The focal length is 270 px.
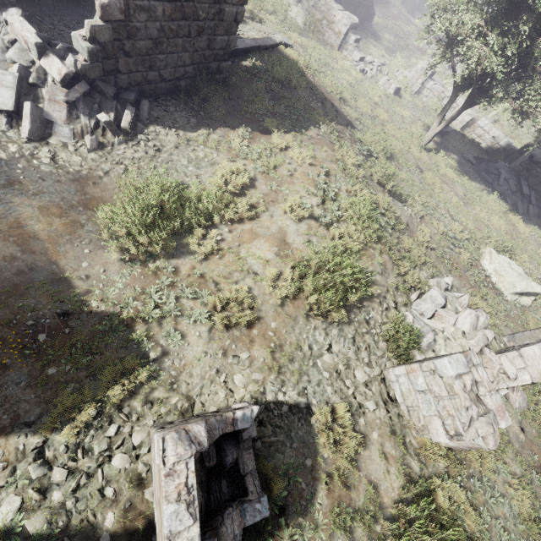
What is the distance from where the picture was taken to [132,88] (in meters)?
7.99

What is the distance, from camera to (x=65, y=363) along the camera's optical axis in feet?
13.8

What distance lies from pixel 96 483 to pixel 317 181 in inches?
314

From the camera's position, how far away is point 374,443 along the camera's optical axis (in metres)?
4.94

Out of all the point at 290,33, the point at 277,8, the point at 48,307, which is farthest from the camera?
the point at 277,8

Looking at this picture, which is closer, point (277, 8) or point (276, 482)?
point (276, 482)

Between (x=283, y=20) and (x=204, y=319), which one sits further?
(x=283, y=20)

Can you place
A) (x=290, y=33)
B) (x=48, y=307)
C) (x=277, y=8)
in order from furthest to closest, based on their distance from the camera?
(x=277, y=8) > (x=290, y=33) > (x=48, y=307)

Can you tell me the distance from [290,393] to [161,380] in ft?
7.41

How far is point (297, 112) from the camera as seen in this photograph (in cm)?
996

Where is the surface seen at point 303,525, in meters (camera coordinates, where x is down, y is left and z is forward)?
(3.68, -0.48, 3.91)

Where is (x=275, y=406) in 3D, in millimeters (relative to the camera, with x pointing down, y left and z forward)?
(2382, -96, 4750)

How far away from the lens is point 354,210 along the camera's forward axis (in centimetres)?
741

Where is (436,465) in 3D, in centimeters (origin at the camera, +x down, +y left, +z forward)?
(370, -316, 514)

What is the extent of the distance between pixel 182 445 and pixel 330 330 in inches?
157

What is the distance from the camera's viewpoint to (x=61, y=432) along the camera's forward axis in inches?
141

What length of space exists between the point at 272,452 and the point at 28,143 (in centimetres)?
817

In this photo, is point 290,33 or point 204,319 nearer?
point 204,319

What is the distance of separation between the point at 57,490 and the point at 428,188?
15401 millimetres

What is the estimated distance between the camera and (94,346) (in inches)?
175

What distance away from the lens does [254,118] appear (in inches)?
373

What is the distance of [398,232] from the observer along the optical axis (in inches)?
344

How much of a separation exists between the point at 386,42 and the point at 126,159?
33.8m
